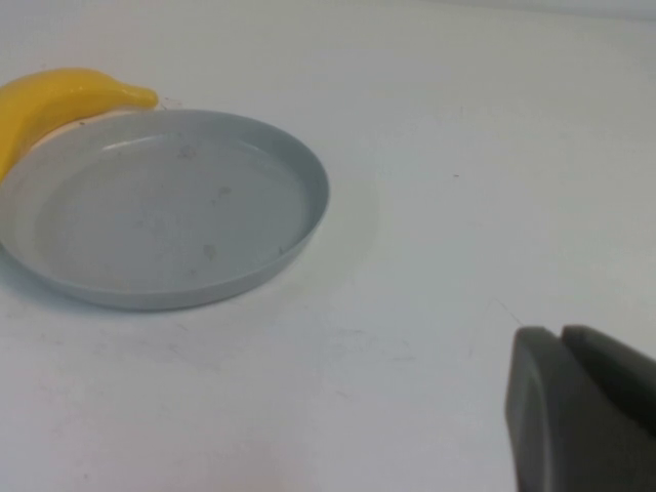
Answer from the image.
1. Give me the range from the camera to point (19,358). Report lengths in centimeters. Just the number.
27.3
2. How far is the grey plate at (155,205) from the banana at (51,100)? Report lengths in centimeters. Just the number.
11.8
3. depth of point (275,59)
Report lengths in centimeters. Just the number.
52.8
4. How much farther into the scene does point (374,22) lie than the banana at (51,100)? Report lengths in centimeters. Just the number.
20.8
5. Does the grey plate at (155,205) or point (228,358) sit farther from the camera?
grey plate at (155,205)
6. Guess how far point (174,123) is from the lens. Report lengths in centimeters. Just the number.
42.4
